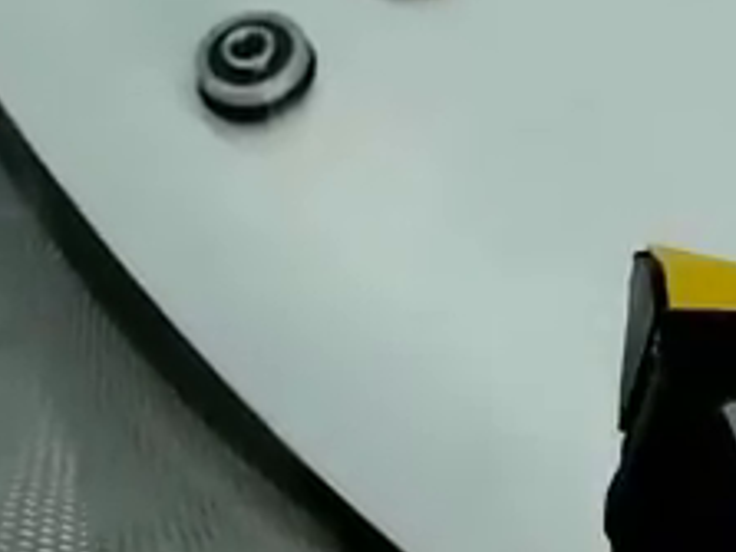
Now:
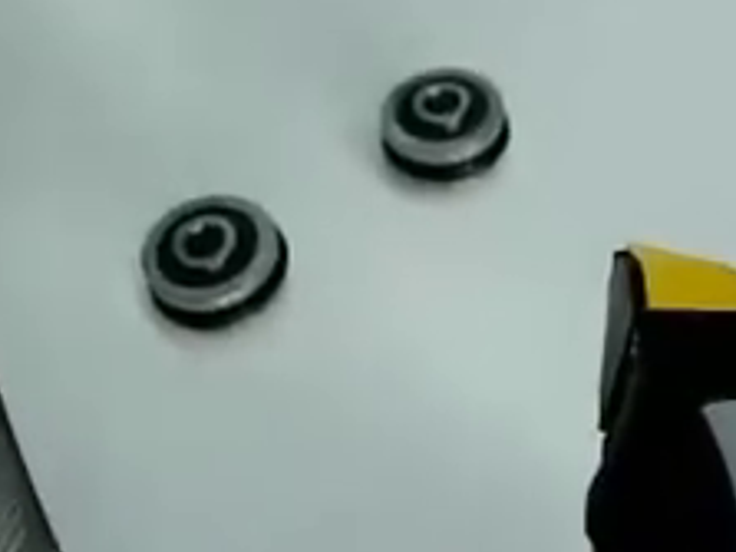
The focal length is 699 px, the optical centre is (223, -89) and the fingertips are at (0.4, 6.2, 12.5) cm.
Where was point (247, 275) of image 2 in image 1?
[285, 74]
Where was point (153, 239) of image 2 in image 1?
[204, 46]
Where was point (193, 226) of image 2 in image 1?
[238, 35]
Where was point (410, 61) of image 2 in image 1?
out of view
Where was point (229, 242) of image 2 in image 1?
[269, 48]
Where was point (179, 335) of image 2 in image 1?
[228, 130]
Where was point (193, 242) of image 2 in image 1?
[239, 48]
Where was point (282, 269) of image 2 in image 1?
[312, 68]
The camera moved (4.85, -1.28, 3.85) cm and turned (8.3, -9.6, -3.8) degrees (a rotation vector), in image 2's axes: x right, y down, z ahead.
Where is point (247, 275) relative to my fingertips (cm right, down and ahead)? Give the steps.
Match in image 1: (285, 74)
Lens distortion: large, but it mostly cancels out here
With the camera's turn undone = (285, 74) rotated by (-8.3, 9.6, 3.8) degrees = (397, 200)
Disparity in x = 397 - 247 = 150 px
Pixels from centre = 397 - 223 = 174 px
Depth = (focal length · move right - pixels from centre · move ahead) / disparity = (699 · 4.85 - 174 · 3.85) / 150 = (3390.15 - 669.9) / 150 = 2720.25 / 150 = 18.1 cm
Right of the camera ≈ 0.7 cm
Down from the camera ≈ 10.4 cm
Offset = (right, down, depth) - fingertips = (0.7, 10.4, 18.1) - (0.4, 6.2, 12.5) = (0.3, 4.2, 5.6) cm
Would closing now pinch that exact spot? no
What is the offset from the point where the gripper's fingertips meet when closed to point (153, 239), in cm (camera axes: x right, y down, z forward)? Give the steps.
Match in image 1: (204, 46)
Lens distortion: large, but it mostly cancels out here
With the camera's turn undone = (204, 46) rotated by (-8.3, 9.6, 3.8) degrees = (311, 159)
Disparity in x = 311 - 153 = 158 px
Pixels from centre = 311 - 223 = 88 px
Depth = (focal length · move right - pixels from centre · move ahead) / disparity = (699 · 4.85 - 88 · 3.85) / 158 = (3390.15 - 338.8) / 158 = 3051.35 / 158 = 19.3 cm
Right of the camera ≈ -2.1 cm
Down from the camera ≈ 9.9 cm
Offset = (right, down, depth) - fingertips = (-2.1, 9.9, 19.3) - (0.4, 6.2, 12.5) = (-2.5, 3.7, 6.8) cm
Would closing now pinch that exact spot? no
